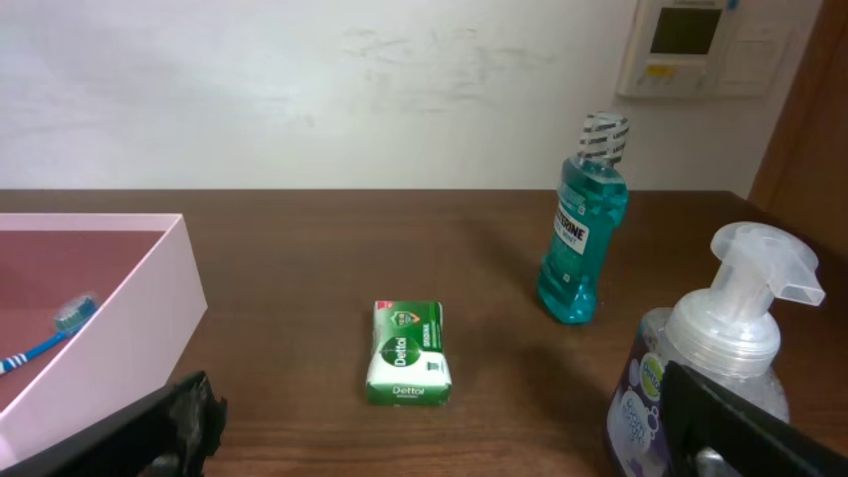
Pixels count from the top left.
- From the camera's view, is it untrue that the green soap packet at (x=407, y=382) is not to the left of the pump bottle at (x=717, y=335)?
A) no
B) yes
- B
- If the image were mirrored left-to-right, which side would the pump bottle at (x=717, y=335) be on relative to the green soap packet at (x=407, y=382), left or right?
A) right
B) left
- B
- Making a collage where they overlap and the real depth order is kept, which of the pump bottle at (x=717, y=335) or the green soap packet at (x=407, y=382) goes behind?
A) the pump bottle
B) the green soap packet
- B
- Adding atmospheric haze in post, where far objects fade toward gray, which of the pump bottle at (x=717, y=335) or the green soap packet at (x=407, y=382) would keep more of its original color?
A) the pump bottle
B) the green soap packet
- A
